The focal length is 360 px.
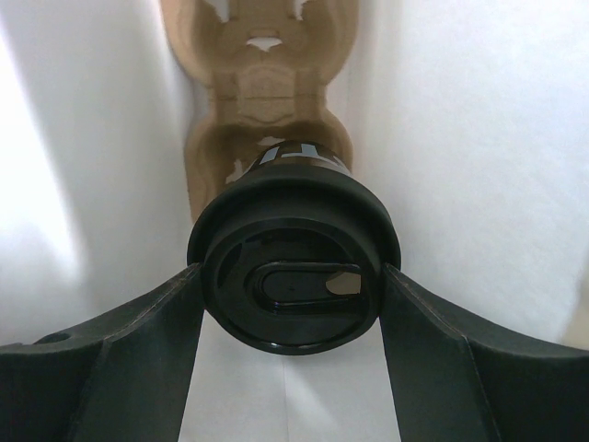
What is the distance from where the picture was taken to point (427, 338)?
0.299ft

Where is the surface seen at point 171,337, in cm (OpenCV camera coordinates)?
(-3.6, 3.3, 10.5)

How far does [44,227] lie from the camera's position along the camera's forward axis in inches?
8.20

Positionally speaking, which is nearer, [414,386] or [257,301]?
[414,386]

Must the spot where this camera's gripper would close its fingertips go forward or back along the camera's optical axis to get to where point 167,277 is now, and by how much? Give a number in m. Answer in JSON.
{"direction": "forward", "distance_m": 0.122}

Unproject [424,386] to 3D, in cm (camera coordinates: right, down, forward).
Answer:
(3.4, 4.2, 9.3)

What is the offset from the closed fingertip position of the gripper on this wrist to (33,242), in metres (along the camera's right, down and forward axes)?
(-0.149, -0.009, 0.057)

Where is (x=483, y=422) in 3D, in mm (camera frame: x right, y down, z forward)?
(35, 36, 66)

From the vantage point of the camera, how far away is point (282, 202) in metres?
0.13

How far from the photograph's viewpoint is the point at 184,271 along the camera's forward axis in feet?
0.43

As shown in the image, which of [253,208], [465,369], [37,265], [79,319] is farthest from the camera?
[79,319]

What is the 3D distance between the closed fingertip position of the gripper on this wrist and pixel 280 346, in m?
0.03

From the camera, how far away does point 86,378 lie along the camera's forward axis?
6.3 centimetres

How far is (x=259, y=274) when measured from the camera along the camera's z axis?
13.5 cm

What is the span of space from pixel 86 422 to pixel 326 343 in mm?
99

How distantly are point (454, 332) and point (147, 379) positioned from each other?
7.4cm

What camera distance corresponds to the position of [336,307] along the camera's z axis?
14.0cm

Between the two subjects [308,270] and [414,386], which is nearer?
[414,386]

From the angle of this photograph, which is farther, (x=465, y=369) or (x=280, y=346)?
(x=280, y=346)

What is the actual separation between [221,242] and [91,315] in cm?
16.6

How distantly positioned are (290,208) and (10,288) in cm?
18.4

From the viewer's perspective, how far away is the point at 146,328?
0.289 feet

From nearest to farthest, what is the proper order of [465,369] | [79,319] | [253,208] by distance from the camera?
[465,369] → [253,208] → [79,319]

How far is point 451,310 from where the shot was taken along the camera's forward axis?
0.312ft

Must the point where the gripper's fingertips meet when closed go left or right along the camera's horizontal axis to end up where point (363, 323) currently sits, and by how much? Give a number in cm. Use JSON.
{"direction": "right", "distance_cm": 2.8}

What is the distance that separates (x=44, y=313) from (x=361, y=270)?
20.3 cm
